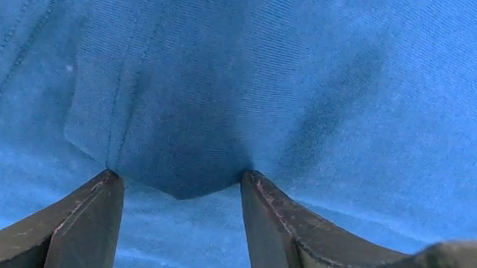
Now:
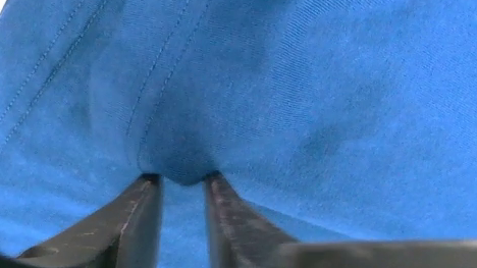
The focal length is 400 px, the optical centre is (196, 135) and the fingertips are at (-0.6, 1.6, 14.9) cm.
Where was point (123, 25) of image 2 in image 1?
out of view
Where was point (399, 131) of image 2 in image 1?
[401, 104]
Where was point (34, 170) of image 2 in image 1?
[10, 160]
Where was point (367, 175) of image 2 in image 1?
[368, 154]
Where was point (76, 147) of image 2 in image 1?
[54, 133]
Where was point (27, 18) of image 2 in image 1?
out of view
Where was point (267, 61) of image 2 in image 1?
[249, 32]
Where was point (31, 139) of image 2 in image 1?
[4, 127]
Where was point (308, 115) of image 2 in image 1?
[300, 90]
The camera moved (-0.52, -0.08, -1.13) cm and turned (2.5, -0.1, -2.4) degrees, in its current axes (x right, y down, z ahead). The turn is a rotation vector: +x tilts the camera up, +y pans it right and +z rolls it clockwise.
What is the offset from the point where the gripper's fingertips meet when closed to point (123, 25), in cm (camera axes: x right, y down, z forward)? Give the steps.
In image 1: out of view, so can't triangulate
Depth: about 13.6 cm
Right of the camera = (x - centre x) * depth / focal length = (123 - 196) * 13.6 / 400 = -2.5 cm
Down from the camera = (y - centre y) * depth / focal length = (25 - 135) * 13.6 / 400 = -3.7 cm
From the fingertips = (right, down, depth) - fingertips = (-2.5, -3.7, 13.6) - (-0.6, 1.6, 14.9) = (-1.9, -5.3, -1.3) cm
Between the fingers? no
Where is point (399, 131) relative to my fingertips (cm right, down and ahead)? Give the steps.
In image 1: (401, 104)
Lens distortion: small
Corrected for the turn = (401, 104) rotated by (-2.5, 0.1, 2.4) degrees = (402, 130)
Shift in x = 402 - 399 = 3 px, too small to triangulate
Depth: about 14.8 cm
Right of the camera = (x - centre x) * depth / focal length = (399 - 196) * 14.8 / 400 = 7.5 cm
Down from the camera = (y - centre y) * depth / focal length = (131 - 135) * 14.8 / 400 = -0.1 cm
From the fingertips = (right, down, depth) - fingertips = (7.5, -0.1, 14.8) - (-0.6, 1.6, 14.9) = (8.1, -1.7, -0.1) cm
Between the fingers? no
